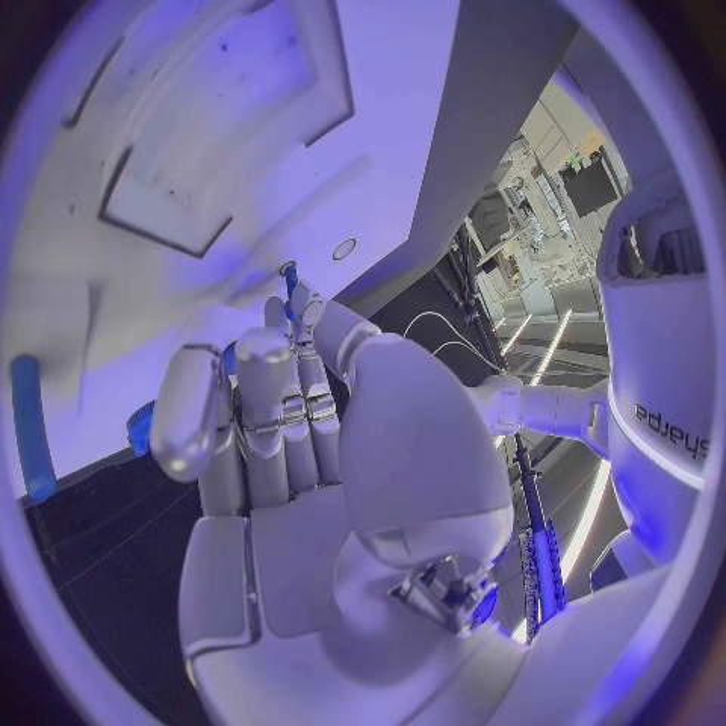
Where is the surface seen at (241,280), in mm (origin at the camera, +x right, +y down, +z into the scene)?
(-70, -40, 110)

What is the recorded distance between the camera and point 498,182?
3.810 feet

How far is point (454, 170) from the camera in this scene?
152 millimetres

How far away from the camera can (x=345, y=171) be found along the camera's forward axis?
9.0 cm

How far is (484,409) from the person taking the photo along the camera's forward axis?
0.395 m

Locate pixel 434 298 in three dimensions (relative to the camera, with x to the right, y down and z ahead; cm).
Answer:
(26.7, -17.4, 65.4)

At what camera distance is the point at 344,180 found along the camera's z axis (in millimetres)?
95

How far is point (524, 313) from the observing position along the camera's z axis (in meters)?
3.391

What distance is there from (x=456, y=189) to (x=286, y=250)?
21.2 cm

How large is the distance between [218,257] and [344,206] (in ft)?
0.256

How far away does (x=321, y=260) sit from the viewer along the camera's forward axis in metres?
0.156

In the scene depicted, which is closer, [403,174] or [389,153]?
[389,153]

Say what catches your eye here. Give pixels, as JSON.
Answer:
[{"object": "long blue bar", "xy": [24, 428]}]

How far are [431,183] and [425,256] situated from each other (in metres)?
0.277

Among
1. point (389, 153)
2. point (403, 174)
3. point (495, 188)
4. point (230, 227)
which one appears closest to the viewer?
point (230, 227)

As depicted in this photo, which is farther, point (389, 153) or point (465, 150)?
point (465, 150)

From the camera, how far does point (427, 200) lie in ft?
0.592

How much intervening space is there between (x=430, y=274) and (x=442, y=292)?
65 mm
